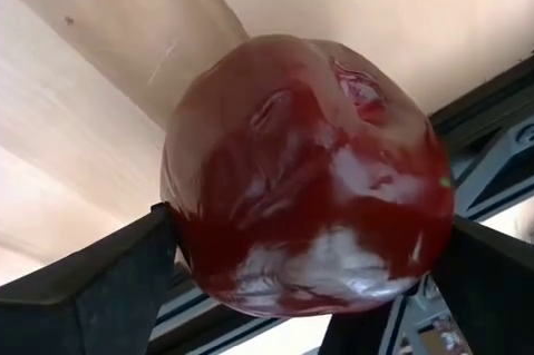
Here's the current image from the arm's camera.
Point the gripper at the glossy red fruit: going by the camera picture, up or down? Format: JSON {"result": "up"}
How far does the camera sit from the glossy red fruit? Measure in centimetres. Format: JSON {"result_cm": 7.6}
